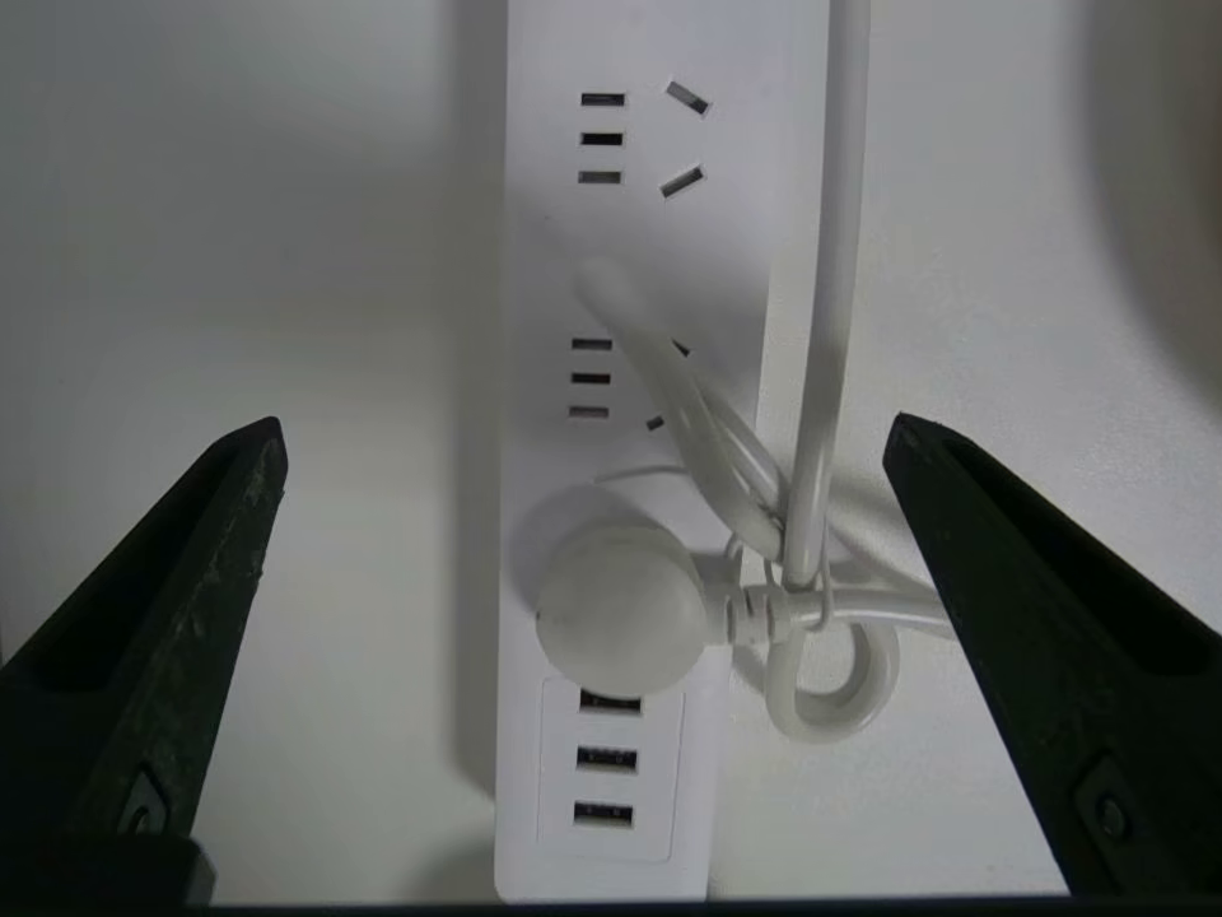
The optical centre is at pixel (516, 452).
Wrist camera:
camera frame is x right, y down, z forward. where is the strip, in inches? (0.8, -1.1, 5.8)
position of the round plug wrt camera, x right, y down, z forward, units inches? (0.8, 1.2, 6.1)
